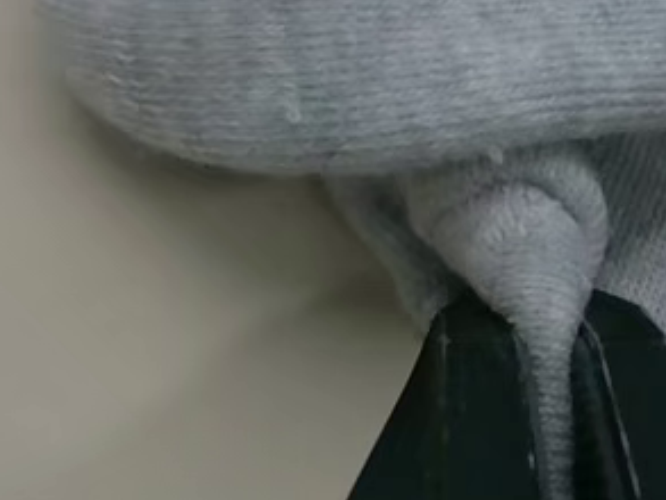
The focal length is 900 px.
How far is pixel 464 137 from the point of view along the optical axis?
7.8 centimetres

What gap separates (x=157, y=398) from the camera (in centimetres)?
9.7

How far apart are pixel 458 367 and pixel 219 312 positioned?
3.6 cm

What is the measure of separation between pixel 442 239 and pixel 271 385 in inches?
1.04

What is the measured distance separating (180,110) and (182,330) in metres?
0.025

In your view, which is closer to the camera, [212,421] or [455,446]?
[455,446]

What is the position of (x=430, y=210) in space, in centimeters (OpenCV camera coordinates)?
(0.9, -0.4, 8.3)

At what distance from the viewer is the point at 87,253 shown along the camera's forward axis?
0.101 metres

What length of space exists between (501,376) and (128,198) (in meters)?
0.051

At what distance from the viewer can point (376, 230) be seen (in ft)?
0.299

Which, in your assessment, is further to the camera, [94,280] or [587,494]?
[94,280]

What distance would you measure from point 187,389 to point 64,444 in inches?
0.53

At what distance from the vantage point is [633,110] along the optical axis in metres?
0.083

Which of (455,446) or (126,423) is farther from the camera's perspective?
(126,423)

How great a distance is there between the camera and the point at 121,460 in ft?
0.312

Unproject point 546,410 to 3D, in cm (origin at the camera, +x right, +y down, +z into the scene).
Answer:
(1.8, 1.3, 7.3)

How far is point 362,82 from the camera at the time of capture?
78mm

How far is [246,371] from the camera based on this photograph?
0.097 m

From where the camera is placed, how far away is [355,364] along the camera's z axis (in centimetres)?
9.6

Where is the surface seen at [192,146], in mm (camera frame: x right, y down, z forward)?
(-14, -10, 89)

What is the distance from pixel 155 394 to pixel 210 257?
16 mm
